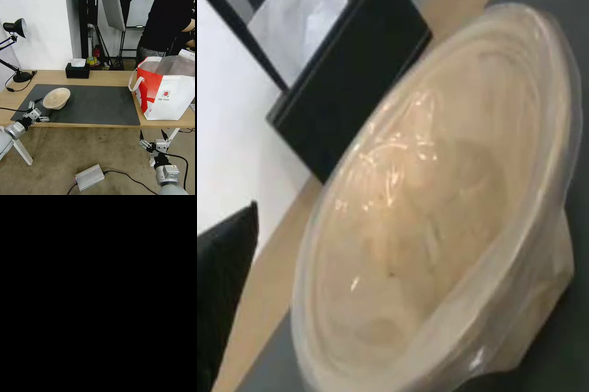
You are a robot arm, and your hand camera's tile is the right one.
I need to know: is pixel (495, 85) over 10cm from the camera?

yes

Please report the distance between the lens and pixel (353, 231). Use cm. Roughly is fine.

About 26cm.

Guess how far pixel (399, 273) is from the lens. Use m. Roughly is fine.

Depth: 0.24m.

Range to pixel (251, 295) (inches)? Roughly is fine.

Estimated at 22in.

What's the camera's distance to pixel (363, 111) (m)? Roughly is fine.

0.53m, roughly.

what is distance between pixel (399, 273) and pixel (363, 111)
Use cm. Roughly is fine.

It's about 31cm.

